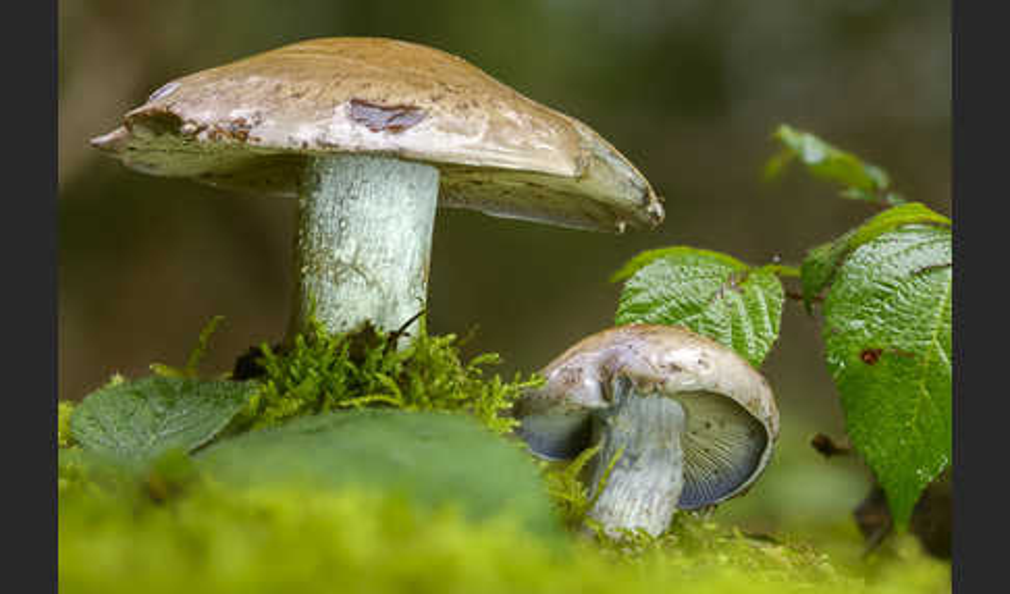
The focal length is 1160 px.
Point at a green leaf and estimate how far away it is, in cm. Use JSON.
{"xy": [389, 460], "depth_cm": 15.0}
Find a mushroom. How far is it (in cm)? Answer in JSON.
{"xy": [379, 163], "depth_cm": 22.4}
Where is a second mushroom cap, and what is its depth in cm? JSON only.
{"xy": [659, 374], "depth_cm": 20.5}
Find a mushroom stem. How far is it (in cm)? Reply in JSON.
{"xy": [362, 241], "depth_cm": 22.6}
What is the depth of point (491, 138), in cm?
19.4
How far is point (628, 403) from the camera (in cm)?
22.1
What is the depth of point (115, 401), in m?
0.19
